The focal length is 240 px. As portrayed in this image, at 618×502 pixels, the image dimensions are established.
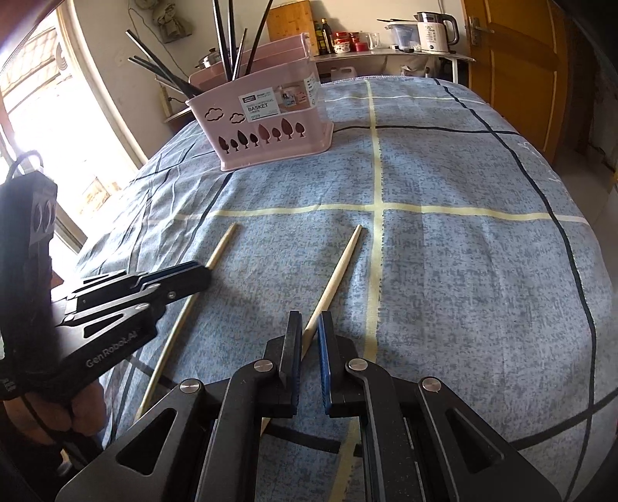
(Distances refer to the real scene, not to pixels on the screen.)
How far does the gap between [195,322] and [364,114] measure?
1.068 ft

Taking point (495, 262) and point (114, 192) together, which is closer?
point (495, 262)

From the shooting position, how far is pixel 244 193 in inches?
9.03

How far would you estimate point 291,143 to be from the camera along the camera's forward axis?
246mm

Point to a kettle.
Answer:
[436, 30]

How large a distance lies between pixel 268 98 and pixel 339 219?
0.502ft

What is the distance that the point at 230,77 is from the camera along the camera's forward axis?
18.5cm

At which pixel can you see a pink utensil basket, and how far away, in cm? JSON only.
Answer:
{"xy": [270, 128], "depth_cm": 23.3}

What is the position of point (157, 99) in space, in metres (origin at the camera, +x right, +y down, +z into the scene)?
(-0.986, -1.054, 1.065)

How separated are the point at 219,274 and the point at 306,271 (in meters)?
0.069

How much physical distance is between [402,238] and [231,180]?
0.647 feet

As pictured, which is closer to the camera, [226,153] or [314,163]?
[314,163]

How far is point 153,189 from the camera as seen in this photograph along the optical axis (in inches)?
13.00

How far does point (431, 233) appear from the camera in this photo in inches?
5.68

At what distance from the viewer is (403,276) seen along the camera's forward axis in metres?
0.133

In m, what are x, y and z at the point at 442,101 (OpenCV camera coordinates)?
(0.225, -0.263, 0.284)

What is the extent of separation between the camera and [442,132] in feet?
0.719

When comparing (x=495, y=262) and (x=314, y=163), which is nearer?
(x=495, y=262)

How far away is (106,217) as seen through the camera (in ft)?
1.153
